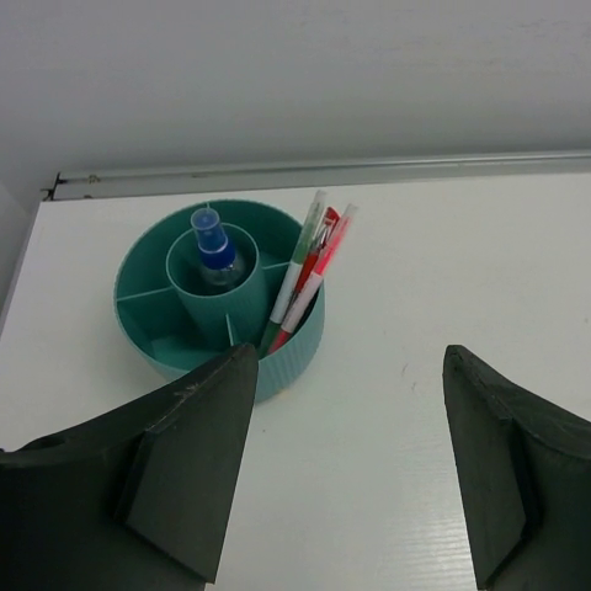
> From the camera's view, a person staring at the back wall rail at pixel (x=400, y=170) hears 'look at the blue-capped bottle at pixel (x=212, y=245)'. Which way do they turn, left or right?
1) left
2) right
1) left
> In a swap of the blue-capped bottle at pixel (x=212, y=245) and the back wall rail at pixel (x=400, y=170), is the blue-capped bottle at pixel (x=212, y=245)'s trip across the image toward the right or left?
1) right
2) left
1) right
